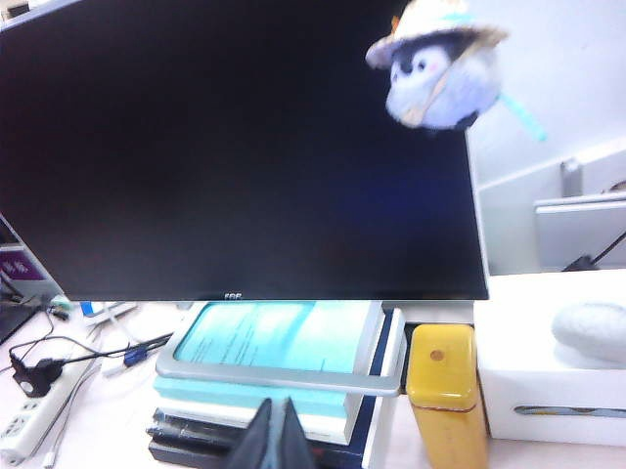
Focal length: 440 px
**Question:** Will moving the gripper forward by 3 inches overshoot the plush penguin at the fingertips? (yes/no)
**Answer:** No

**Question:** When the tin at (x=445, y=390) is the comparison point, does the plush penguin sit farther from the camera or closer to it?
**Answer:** Closer

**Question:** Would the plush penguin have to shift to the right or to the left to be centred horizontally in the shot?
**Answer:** Left

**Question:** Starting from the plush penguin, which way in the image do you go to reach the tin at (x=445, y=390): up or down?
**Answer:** Down

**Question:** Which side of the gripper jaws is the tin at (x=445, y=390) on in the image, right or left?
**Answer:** Right

